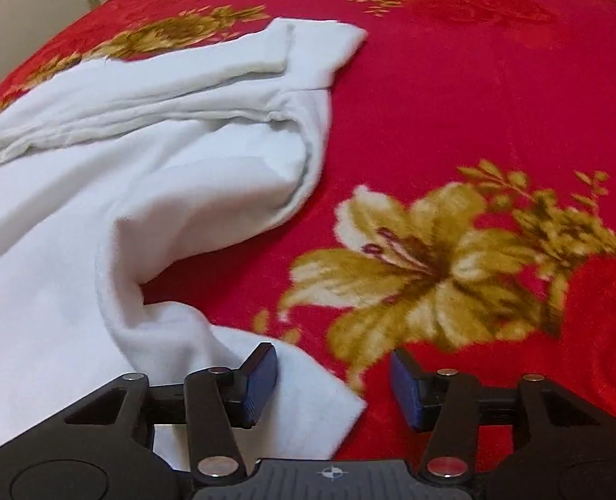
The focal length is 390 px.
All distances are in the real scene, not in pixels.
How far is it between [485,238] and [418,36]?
1.012ft

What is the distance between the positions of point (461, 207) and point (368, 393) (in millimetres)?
127

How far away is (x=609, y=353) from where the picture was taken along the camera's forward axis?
6.05 inches

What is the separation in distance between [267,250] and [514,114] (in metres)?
0.239

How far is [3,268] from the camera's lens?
0.210 m

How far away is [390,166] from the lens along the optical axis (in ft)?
0.825

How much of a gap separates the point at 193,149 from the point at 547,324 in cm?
24.4

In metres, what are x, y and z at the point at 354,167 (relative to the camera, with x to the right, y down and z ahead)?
(0.031, -0.055, 0.254)

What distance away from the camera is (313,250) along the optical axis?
216 mm

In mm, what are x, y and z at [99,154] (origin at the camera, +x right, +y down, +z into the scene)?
(-157, -72, 257)

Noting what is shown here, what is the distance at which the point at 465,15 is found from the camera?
0.446 metres

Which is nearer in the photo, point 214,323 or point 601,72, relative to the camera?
point 214,323

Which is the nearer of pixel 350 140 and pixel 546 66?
pixel 350 140

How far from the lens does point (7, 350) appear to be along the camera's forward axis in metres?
0.171

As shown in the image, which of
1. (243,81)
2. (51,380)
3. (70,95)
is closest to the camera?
(51,380)

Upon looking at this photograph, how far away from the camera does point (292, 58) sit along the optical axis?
1.065ft

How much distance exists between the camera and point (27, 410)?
14.5 centimetres
